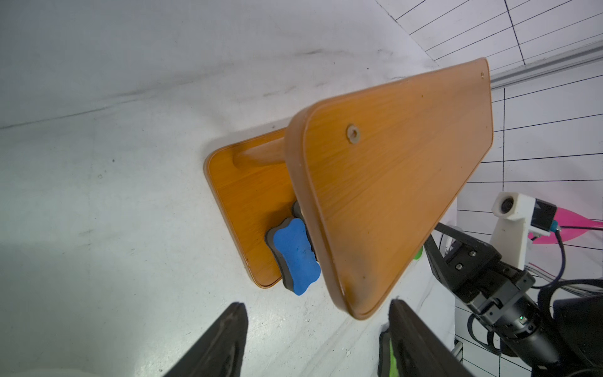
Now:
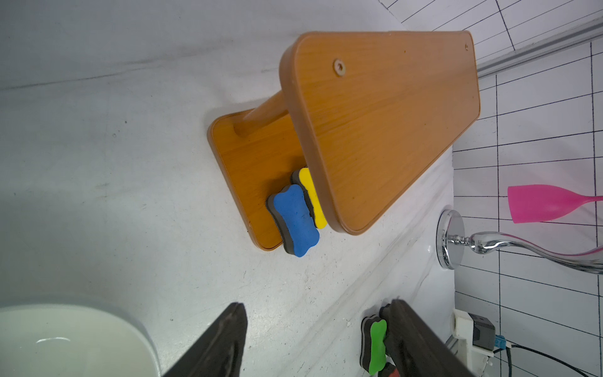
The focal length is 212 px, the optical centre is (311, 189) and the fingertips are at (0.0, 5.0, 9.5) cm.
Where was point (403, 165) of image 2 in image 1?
[416, 223]
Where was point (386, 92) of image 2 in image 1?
[401, 147]
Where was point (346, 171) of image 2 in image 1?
[356, 249]
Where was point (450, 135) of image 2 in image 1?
[464, 174]
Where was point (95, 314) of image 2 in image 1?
out of view
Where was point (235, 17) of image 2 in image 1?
[237, 39]
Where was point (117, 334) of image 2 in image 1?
out of view
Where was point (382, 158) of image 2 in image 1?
[395, 223]
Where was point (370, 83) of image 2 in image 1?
[385, 141]
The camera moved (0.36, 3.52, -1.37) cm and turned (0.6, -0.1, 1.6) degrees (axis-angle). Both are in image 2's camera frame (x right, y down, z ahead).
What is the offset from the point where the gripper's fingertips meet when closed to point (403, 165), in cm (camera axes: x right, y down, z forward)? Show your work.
In image 1: (416, 223)
Lens distortion: small
Without the rotation = (416, 223) rotated by (-0.6, 0.1, -1.6) degrees = (418, 222)
Disparity in y = 222 - 165 = 57 px
Pixels from centre = 222 - 189 = 33 px
Depth = (focal length * move down - pixels from centre * move ahead) / disparity = (212 * 3.52 - 33 * (-1.37)) / 57 = (746.24 - (-45.21)) / 57 = 791.45 / 57 = 13.9 cm
Right of the camera: about 6.0 cm
Down from the camera: about -1.4 cm
From the fingertips = (right, down, depth) - fingertips = (6.0, -1.4, 13.9) - (0.0, 5.0, 9.5) = (6.0, -6.4, 4.4) cm
Would the fingertips close on that exact spot? no
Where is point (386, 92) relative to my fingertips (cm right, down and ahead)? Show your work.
In image 1: (401, 147)
Lens distortion: small, but non-square pixels can throw off triangulation
Depth: about 13.4 cm
Right of the camera: about 4.7 cm
Down from the camera: about -5.7 cm
From the fingertips = (right, down, depth) - fingertips = (4.7, -5.7, 13.4) - (0.0, 5.0, 9.5) = (4.7, -10.7, 3.9) cm
Would the fingertips close on that exact spot? no
